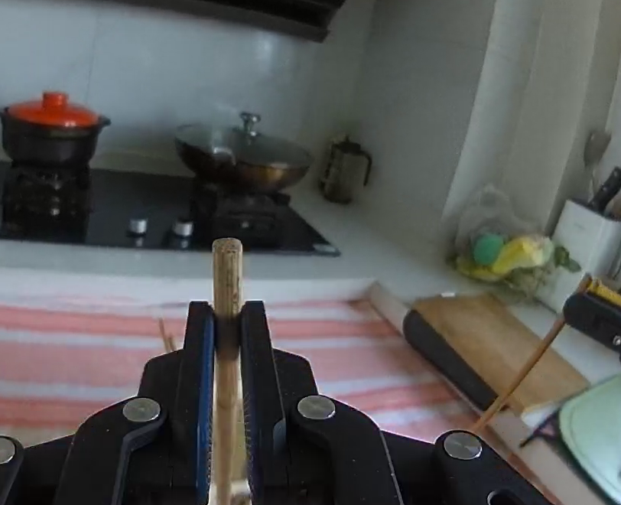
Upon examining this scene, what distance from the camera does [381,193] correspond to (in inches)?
50.31

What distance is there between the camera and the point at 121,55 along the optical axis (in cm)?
103.7

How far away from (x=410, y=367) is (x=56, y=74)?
103.0cm

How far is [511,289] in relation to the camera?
103.5cm

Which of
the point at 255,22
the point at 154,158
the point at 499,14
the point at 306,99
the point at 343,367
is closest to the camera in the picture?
the point at 343,367

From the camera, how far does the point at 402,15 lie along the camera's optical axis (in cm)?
117.2

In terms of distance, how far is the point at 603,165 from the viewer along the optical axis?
102.5 centimetres

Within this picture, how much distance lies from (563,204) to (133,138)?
1.107m

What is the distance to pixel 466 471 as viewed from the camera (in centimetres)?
6.3

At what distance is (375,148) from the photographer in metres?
1.300

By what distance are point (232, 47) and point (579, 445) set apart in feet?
3.862

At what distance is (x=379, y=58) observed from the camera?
1.270 m

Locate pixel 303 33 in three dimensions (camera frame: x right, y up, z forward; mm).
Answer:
(-2, 571, 1150)

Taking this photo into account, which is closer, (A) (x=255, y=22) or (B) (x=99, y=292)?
(B) (x=99, y=292)

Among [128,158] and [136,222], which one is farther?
[128,158]

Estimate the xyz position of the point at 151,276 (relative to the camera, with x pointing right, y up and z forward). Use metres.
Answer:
(-0.249, -0.041, 0.719)

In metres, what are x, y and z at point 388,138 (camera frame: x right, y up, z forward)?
(0.219, 0.301, 1.249)

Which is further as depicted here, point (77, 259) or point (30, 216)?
point (30, 216)

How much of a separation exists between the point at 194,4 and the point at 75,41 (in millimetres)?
314

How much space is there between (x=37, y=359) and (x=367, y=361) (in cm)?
50.4

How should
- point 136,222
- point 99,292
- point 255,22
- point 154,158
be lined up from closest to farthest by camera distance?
point 99,292, point 136,222, point 255,22, point 154,158

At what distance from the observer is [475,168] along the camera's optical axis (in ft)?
3.519

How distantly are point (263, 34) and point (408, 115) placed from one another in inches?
17.65
